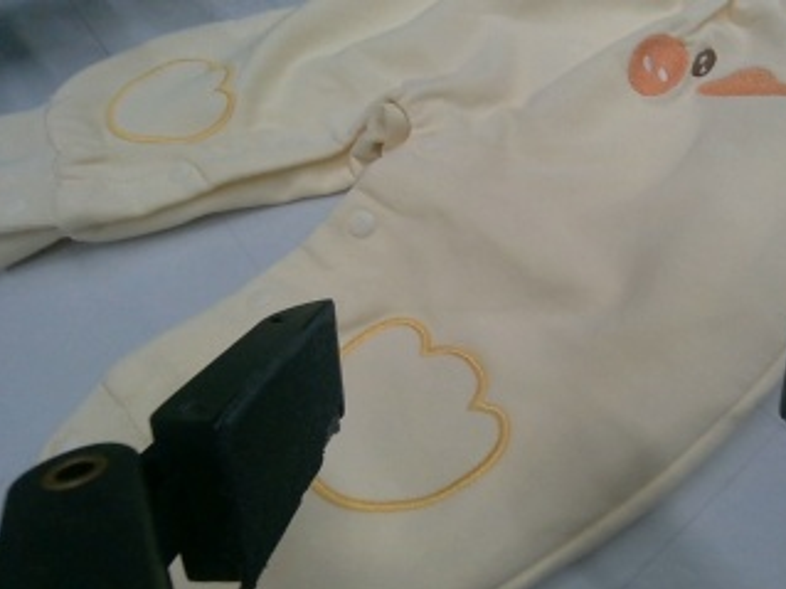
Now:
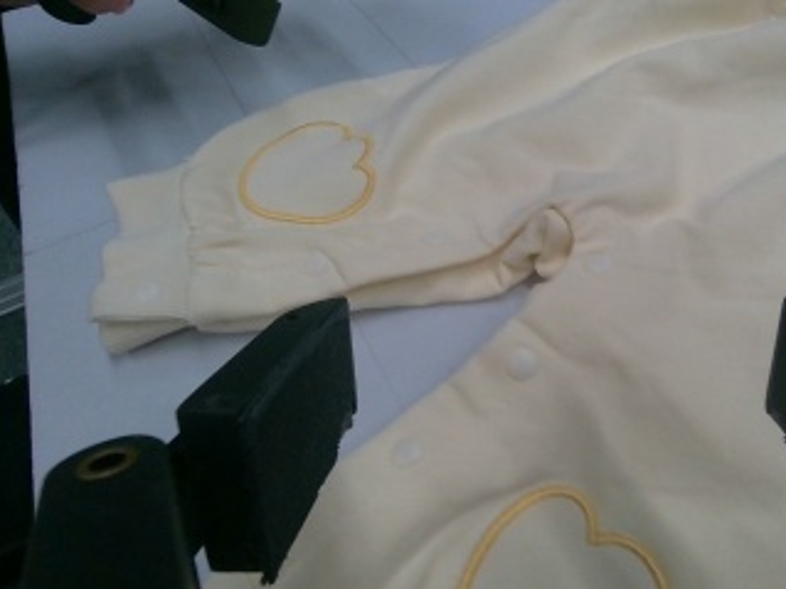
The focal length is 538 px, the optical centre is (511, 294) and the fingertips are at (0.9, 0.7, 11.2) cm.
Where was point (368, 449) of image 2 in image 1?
[226, 303]
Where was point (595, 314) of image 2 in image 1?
[424, 178]
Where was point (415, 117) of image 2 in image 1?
[270, 44]
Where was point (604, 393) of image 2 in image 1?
[434, 239]
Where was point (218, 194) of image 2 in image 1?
[84, 123]
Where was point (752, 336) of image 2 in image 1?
[570, 188]
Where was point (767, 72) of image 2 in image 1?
out of view
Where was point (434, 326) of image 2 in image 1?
[297, 217]
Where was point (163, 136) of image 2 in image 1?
[30, 89]
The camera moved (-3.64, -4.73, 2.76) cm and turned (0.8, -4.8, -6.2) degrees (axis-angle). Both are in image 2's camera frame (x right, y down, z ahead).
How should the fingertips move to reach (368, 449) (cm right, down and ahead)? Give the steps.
Same point in image 1: (226, 303)
Lens distortion: small
With the camera's turn undone = (226, 303) rotated by (-0.8, 4.8, 6.2) degrees = (282, 283)
Shift in y = 283 - 449 = -166 px
Pixels from centre = 283 - 294 = -11 px
Depth = (focal length * move down - pixels from centre * move ahead) / shift = (538 * (-4.73) - (-11) * 2.76) / (-166) = (-2544.74 - (-30.36)) / (-166) = -2514.38 / (-166) = 15.1 cm
Right of the camera = (x - centre x) * depth / focal length = (368 - 511) * 15.1 / 538 = -4.0 cm
Down from the camera = (y - centre y) * depth / focal length = (449 - 294) * 15.1 / 538 = 4.4 cm
From the fingertips = (right, down, depth) - fingertips = (-4.0, 4.4, 15.1) - (0.9, 0.7, 11.2) = (-4.9, 3.7, 3.9) cm
Between the fingers? no
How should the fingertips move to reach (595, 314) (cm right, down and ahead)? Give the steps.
Same point in image 1: (424, 178)
Lens distortion: small
With the camera's turn undone = (424, 178) rotated by (-0.8, 4.8, 6.2) degrees = (482, 181)
Shift in y = 181 - 314 = -133 px
Pixels from centre = 181 - 294 = -113 px
Depth = (focal length * move down - pixels from centre * move ahead) / shift = (538 * (-4.73) - (-113) * 2.76) / (-133) = (-2544.74 - (-311.88)) / (-133) = -2232.86 / (-133) = 16.8 cm
Right of the camera = (x - centre x) * depth / focal length = (595 - 511) * 16.8 / 538 = 2.6 cm
Down from the camera = (y - centre y) * depth / focal length = (314 - 294) * 16.8 / 538 = 0.6 cm
From the fingertips = (right, down, depth) - fingertips = (2.6, 0.6, 16.8) - (0.9, 0.7, 11.2) = (1.7, -0.1, 5.6) cm
Between the fingers? no
